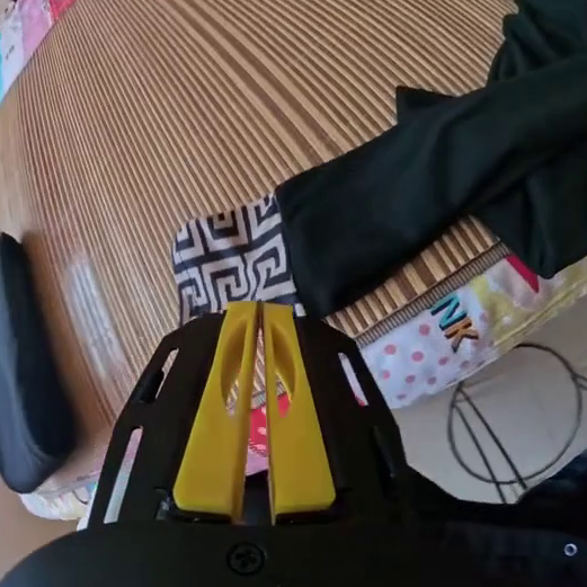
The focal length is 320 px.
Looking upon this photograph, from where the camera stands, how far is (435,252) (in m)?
0.260

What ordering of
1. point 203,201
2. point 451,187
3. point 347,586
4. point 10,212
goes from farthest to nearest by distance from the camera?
point 10,212, point 203,201, point 451,187, point 347,586

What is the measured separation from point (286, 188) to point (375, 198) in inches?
3.10

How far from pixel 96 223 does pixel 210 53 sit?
26.8 cm

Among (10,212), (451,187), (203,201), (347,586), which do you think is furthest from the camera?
(10,212)

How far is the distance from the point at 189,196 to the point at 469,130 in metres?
0.278

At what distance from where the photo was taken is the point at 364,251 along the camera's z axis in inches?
10.07

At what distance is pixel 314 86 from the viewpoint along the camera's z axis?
28.6 centimetres

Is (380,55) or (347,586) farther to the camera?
(380,55)

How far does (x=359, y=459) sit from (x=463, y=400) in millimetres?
1101

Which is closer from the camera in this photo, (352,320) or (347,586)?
(347,586)

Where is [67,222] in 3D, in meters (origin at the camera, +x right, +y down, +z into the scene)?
(-0.336, -0.113, 0.396)

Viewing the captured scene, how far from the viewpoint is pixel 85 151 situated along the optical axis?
1.273ft

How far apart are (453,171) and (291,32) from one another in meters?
0.243

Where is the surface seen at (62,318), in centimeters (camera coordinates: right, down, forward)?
(-34.2, 3.2, 39.4)

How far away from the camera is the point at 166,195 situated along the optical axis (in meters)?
0.333

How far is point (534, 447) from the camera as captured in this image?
862 millimetres

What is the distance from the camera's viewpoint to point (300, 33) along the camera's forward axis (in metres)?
0.291

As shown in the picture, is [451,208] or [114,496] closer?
[114,496]

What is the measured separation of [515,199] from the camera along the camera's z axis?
0.222 meters

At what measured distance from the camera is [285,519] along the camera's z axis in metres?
0.058

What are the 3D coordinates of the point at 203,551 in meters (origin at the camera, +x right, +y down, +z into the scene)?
(-0.015, 0.045, 0.043)

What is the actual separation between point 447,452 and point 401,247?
1.044m
